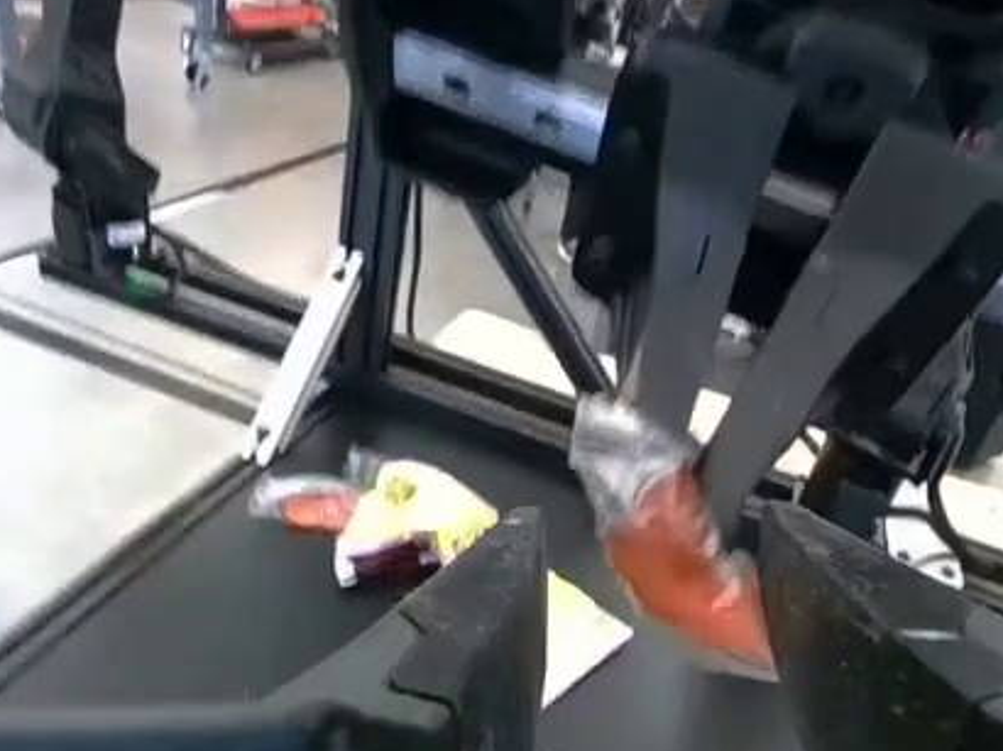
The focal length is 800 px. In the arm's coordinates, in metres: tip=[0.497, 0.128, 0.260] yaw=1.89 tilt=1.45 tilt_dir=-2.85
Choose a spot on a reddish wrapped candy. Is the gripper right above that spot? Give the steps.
Reddish wrapped candy: at (666, 568)
Spot straight below the gripper: (648, 551)
Error right in the picture ≈ 0.003 m
Error up in the picture ≈ 0.001 m
Picture right, in the arm's axes = (cos(yaw), sin(yaw)) = (cos(1.89), sin(1.89)) = (-0.314, 0.949)
Picture up, in the arm's axes = (-sin(yaw), cos(yaw)) = (-0.949, -0.314)
Move = error right × picture right + error up × picture up = 0.003 × (-0.314, 0.949) + 0.001 × (-0.949, -0.314) = (-0.002, 0.003) m
Goal = tip + move = (0.497, 0.128) + (-0.002, 0.003) = (0.495, 0.131) m
Length of the move = √((-0.002)² + 0.003²) = 0.004 m
Lined up (within 0.02 m)? 0.004 < 0.02, so yes
